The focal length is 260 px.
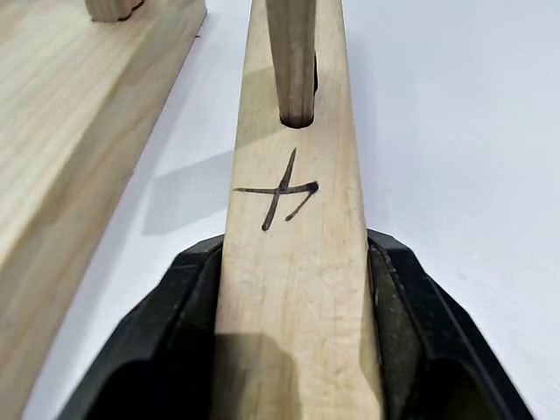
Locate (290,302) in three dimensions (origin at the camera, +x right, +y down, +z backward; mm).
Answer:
(0, 22, -74)

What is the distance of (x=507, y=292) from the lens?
10.2 cm

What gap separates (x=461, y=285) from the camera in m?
0.10

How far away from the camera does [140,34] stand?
0.485ft

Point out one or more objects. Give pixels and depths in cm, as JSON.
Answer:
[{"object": "marked leg", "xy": [338, 148], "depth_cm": 9.3}]

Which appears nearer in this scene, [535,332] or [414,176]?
[535,332]

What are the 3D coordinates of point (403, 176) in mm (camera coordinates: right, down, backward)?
(54, -23, -129)

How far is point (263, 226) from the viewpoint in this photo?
0.275 feet

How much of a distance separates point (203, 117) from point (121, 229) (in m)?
0.08

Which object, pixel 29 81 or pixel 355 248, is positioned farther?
pixel 29 81

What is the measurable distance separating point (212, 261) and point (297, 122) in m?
0.06

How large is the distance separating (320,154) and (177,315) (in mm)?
66

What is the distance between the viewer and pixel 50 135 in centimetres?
11.2

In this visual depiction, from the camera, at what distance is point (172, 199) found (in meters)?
0.13

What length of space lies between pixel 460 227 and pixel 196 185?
125 millimetres

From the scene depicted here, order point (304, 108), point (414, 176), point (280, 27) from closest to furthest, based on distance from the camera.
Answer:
point (280, 27) → point (304, 108) → point (414, 176)

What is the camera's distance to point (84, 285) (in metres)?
0.11

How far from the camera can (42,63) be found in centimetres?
13.9
